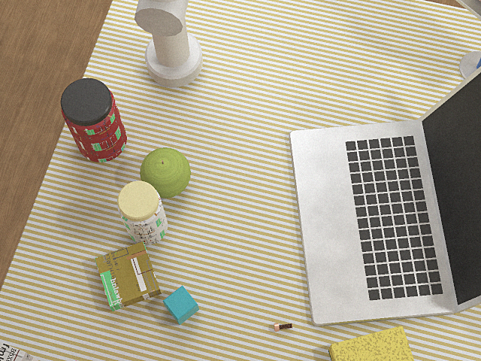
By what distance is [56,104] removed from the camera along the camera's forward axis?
2.248 metres

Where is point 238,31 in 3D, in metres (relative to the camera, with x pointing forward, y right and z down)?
(1.387, -0.003, -0.259)

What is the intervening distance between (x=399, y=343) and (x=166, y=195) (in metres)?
0.412

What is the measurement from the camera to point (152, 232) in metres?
1.193

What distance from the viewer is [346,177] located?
4.159 ft

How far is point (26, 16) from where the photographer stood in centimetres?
236.1

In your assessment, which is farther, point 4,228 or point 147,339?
point 4,228

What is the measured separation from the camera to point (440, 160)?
48.75 inches

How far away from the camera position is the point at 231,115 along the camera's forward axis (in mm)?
1326

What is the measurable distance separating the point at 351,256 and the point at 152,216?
1.024 ft

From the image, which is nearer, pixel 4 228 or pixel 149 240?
pixel 149 240

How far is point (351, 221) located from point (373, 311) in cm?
14.5

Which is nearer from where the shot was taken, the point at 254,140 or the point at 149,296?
the point at 149,296

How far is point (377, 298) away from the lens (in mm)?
1191

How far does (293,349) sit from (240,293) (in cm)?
11.5

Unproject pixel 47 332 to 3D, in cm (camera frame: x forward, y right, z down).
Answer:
(119.3, -28.9, 22.8)

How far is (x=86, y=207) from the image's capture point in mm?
1268
